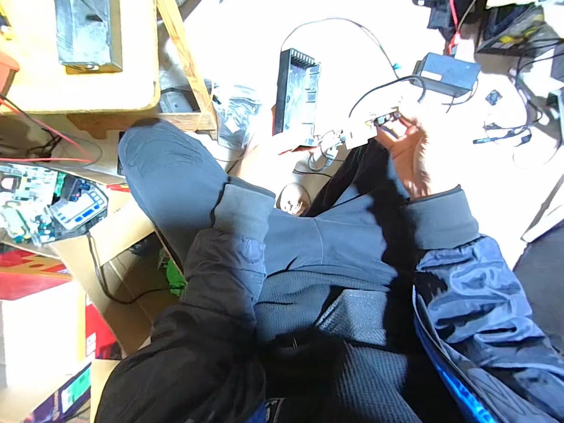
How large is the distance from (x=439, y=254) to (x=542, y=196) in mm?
817

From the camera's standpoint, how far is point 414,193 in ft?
1.134

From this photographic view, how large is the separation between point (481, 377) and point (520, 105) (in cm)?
91.1

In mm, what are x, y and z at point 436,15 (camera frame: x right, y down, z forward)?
(470, -599, 730)

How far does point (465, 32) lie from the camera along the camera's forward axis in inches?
29.11

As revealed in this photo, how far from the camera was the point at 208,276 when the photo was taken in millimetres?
334

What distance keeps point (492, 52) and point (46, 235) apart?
1493 millimetres

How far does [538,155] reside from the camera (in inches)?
30.69

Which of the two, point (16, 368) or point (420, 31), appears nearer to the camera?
point (16, 368)

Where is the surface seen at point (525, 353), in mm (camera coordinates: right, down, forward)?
(271, 158, 267)

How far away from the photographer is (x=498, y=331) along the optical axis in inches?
11.53

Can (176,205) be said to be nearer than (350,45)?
Yes

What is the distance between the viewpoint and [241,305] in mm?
331

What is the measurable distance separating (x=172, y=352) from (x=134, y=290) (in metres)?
0.488

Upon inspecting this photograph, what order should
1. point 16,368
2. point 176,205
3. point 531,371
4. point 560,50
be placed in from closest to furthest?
point 531,371, point 176,205, point 16,368, point 560,50

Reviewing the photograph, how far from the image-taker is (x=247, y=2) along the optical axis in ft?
2.645

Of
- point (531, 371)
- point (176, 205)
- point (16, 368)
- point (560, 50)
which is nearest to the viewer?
point (531, 371)

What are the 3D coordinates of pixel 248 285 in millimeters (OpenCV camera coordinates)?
(-49, 111, 356)

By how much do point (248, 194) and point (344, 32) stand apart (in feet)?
2.507

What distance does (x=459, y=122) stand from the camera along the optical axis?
0.796m

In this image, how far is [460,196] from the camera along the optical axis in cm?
31.1

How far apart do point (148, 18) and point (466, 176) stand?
1017mm

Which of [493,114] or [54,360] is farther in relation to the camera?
[493,114]
